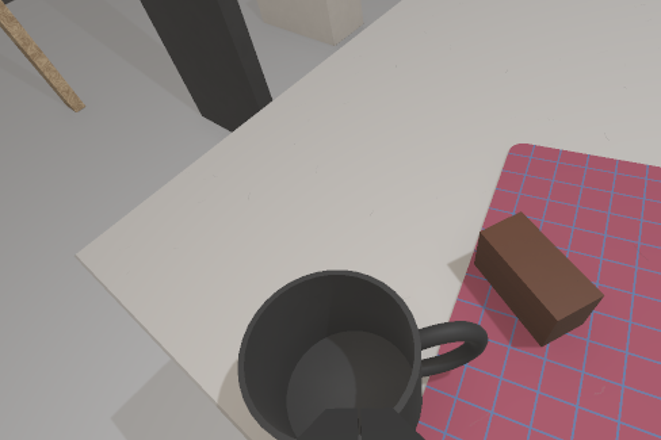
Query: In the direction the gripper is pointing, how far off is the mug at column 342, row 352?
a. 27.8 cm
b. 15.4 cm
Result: b.
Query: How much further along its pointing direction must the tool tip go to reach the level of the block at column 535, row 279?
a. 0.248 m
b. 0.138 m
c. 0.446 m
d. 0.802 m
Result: b.
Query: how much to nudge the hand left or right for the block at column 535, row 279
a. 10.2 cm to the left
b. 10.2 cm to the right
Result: b.
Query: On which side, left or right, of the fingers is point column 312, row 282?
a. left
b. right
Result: a.
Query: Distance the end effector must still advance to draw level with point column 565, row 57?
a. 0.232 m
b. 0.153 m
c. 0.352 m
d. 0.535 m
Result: c.
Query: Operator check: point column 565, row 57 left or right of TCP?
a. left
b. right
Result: b.
